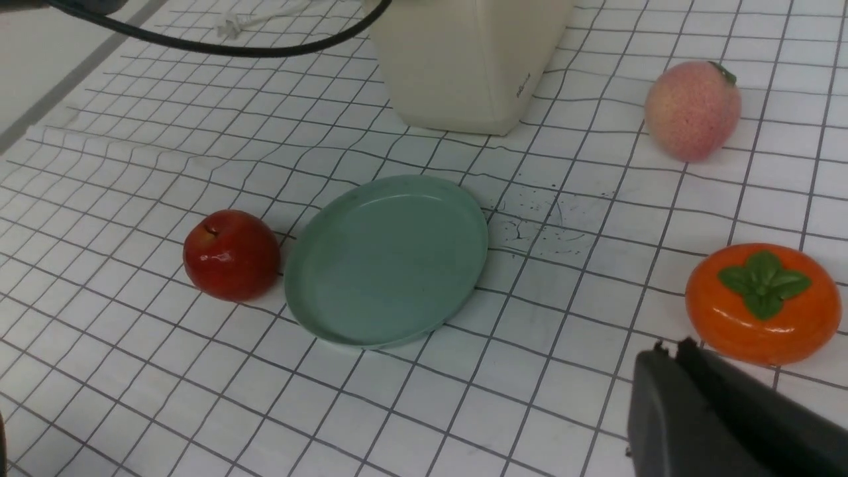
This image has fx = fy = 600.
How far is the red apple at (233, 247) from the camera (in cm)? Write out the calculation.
Actual span: about 7.9 cm
Opposite edges: (221, 298), (242, 211)
Apparent span = sqrt((242 - 221)^2 + (298 - 211)^2) = 89 px
Depth = focal length * actual span / apparent span = 600 * 7.9 / 89 = 53.3 cm
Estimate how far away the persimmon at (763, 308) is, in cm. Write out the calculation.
Actual span: about 7.9 cm
Opposite edges: (763, 243), (763, 364)
Apparent span = 364 - 243 = 121 px
Depth = focal length * actual span / apparent span = 600 * 7.9 / 121 = 39.2 cm
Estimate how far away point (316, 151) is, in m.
0.67
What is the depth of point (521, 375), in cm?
44.1
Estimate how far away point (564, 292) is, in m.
0.47
